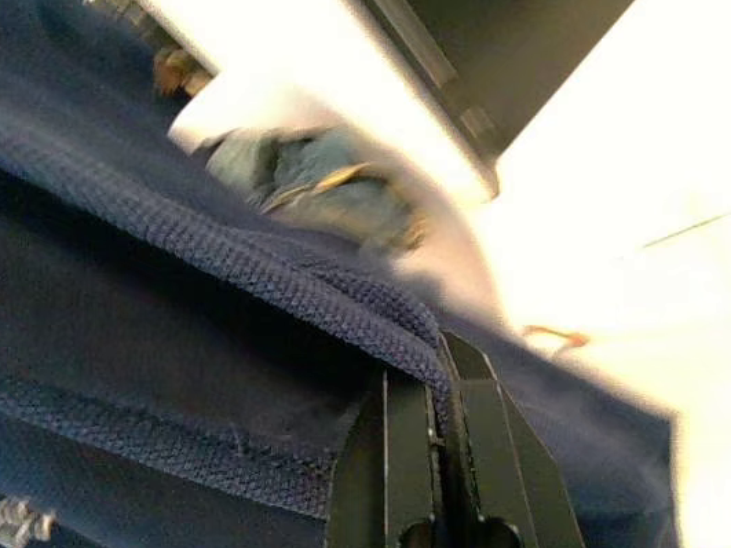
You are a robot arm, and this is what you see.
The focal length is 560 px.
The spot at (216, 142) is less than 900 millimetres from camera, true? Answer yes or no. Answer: Yes.
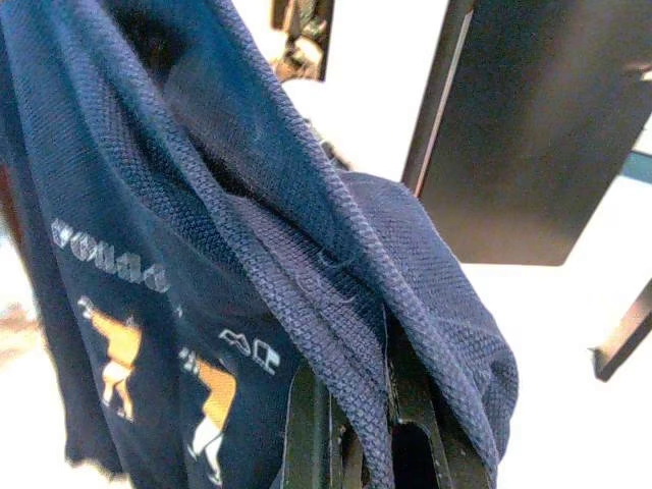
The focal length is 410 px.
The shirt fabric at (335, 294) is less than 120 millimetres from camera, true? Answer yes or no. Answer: Yes.
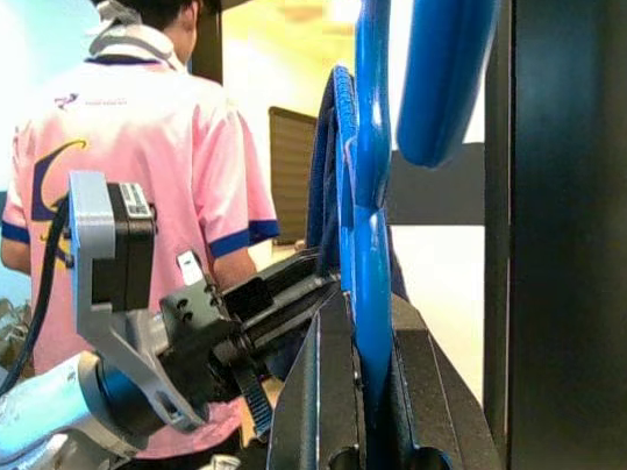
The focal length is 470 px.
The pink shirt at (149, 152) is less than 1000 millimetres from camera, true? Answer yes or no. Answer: Yes.
